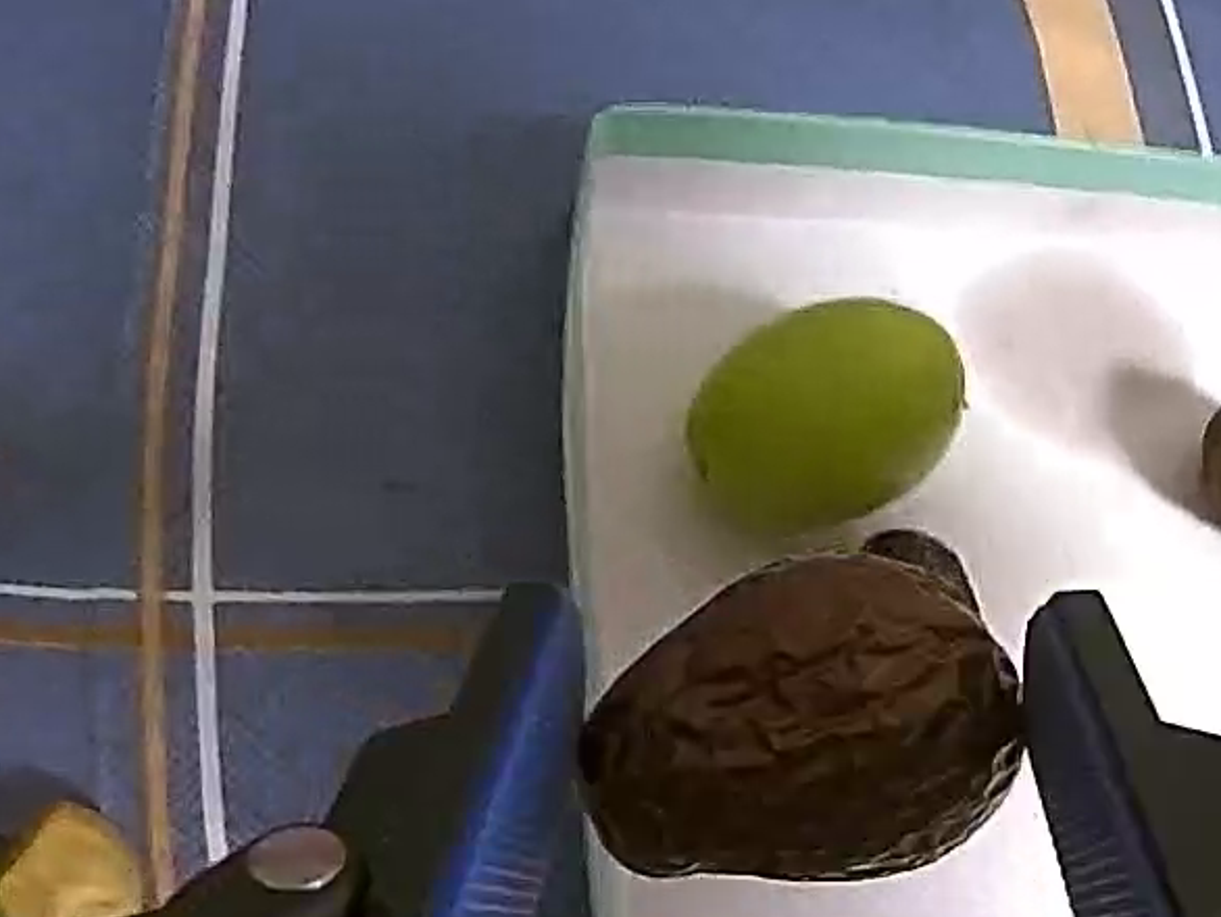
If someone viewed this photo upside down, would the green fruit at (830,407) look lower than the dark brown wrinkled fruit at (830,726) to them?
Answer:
yes
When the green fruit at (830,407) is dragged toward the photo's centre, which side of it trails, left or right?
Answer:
right
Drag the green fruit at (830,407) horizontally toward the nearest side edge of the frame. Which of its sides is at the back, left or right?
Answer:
left
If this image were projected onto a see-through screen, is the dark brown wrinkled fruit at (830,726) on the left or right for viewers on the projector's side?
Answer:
right
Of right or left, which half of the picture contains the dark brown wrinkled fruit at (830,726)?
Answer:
right
